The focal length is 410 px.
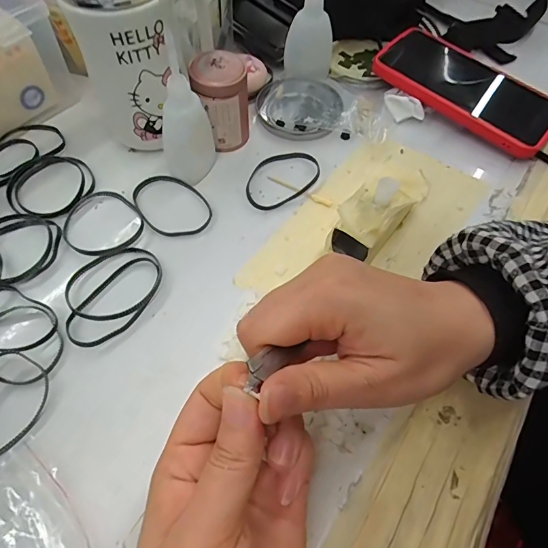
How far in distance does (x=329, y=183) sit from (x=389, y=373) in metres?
0.204

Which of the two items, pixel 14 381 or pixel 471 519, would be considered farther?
pixel 14 381

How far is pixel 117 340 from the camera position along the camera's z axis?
10.24 inches

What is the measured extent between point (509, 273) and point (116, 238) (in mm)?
257

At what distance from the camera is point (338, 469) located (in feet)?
0.755

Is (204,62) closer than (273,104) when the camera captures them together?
Yes

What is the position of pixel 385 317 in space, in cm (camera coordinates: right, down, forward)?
(4.7, 1.8, 17.3)

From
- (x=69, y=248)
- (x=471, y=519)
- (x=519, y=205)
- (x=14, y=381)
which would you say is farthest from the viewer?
(x=519, y=205)

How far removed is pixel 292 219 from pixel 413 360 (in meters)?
0.171

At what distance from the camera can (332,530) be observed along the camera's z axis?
0.703 feet

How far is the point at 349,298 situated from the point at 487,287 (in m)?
0.092

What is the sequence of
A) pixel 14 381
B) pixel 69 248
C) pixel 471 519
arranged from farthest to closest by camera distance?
pixel 69 248 → pixel 14 381 → pixel 471 519

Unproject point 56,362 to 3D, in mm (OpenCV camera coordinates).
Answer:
(-135, 55, 252)

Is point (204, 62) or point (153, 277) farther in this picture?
point (204, 62)

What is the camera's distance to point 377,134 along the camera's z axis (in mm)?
358

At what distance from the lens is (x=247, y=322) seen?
0.183 m

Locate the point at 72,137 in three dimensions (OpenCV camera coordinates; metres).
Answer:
(-0.178, -0.121, 0.361)

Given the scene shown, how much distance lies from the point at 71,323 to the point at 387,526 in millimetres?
220

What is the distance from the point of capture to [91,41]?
0.272 meters

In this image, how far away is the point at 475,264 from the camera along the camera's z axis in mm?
229

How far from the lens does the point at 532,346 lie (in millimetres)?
186

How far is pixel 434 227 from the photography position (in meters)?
0.319

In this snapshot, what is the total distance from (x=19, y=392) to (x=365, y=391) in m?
0.206
